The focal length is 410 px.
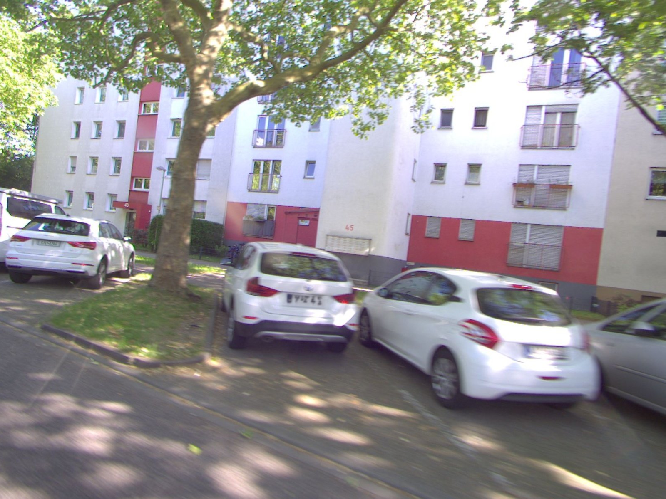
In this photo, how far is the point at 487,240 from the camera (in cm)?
2060

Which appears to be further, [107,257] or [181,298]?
[107,257]

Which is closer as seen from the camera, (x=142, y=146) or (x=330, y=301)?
(x=330, y=301)

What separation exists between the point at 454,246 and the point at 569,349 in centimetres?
1738

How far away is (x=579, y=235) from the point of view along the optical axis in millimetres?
19063

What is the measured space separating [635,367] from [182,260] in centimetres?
730

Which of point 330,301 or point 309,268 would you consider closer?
point 330,301

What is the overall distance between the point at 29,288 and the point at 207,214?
1911cm

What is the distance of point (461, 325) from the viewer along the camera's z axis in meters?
4.44

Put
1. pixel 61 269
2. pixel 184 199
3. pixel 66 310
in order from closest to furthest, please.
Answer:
1. pixel 66 310
2. pixel 184 199
3. pixel 61 269

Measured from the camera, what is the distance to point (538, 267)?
19661mm

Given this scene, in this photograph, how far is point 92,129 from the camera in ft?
107

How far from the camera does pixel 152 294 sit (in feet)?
25.4

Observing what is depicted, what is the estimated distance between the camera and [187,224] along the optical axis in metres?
7.98

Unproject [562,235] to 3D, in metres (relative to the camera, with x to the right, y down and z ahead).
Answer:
(10.68, -0.62, 19.36)

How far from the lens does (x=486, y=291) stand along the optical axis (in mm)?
4551

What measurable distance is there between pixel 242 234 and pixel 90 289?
17.1 metres

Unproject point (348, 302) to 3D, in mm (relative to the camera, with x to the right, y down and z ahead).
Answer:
(209, 710, 5654)

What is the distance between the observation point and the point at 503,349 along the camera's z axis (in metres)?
4.17

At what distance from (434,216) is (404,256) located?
2584mm

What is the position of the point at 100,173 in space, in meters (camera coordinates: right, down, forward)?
(-18.23, -5.71, 31.97)

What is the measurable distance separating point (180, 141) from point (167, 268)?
2381 millimetres

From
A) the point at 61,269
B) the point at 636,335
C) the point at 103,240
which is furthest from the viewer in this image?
the point at 103,240
